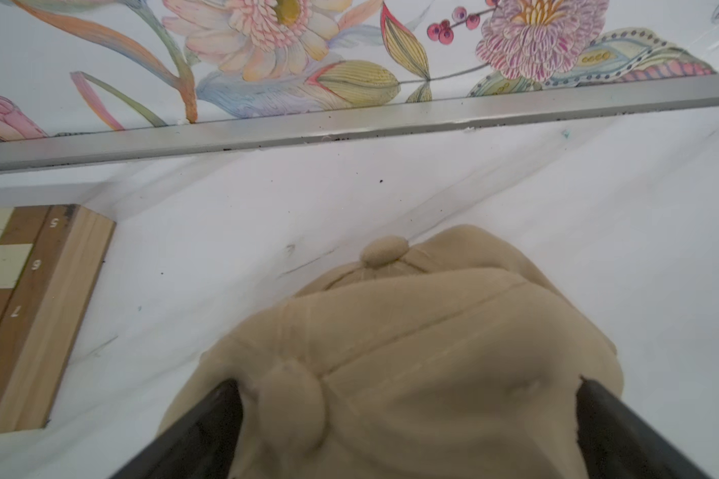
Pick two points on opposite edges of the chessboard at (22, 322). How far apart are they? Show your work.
True span ≈ 12.0 cm
Edge pixels: (22, 206), (22, 429)
Span in pixels = 429 - 206 = 223 px
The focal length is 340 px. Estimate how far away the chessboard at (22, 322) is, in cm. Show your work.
Distance = focal length × true span / span in pixels = 340 × 12.0 / 223 = 18.3 cm
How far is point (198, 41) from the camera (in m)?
0.24
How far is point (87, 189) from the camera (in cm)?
25.6
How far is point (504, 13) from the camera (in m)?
0.24
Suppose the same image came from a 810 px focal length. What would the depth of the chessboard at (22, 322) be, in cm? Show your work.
Distance = focal length × true span / span in pixels = 810 × 12.0 / 223 = 43.6 cm
